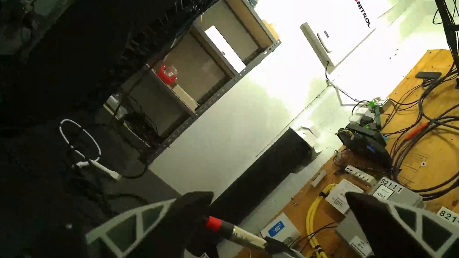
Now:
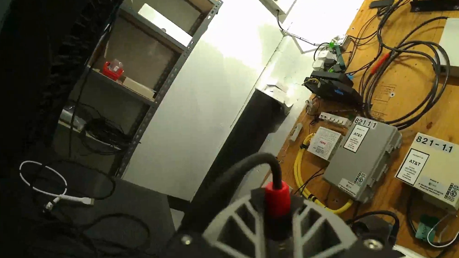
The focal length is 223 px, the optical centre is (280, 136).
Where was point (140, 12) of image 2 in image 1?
[206, 31]
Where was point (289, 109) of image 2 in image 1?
[317, 154]
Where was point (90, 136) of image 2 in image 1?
[127, 127]
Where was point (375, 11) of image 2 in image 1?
[420, 81]
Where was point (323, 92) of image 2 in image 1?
[354, 145]
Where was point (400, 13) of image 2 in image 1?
[445, 87]
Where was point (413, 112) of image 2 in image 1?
[442, 186]
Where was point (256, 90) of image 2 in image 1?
[290, 129]
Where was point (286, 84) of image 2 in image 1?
[320, 130]
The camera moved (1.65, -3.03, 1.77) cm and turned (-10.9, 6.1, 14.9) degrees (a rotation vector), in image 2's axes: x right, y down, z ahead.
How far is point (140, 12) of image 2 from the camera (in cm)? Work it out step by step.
Same point in image 1: (206, 31)
Lens distortion: too large to triangulate
Depth: about 112.2 cm
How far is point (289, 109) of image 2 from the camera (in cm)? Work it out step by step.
Same point in image 1: (317, 154)
Lens distortion: small
With the camera's turn undone = (317, 154) rotated by (10.9, -6.1, -14.9) degrees = (291, 105)
Disparity in y = 105 - 109 = -4 px, too small to triangulate
Depth: about 182.8 cm
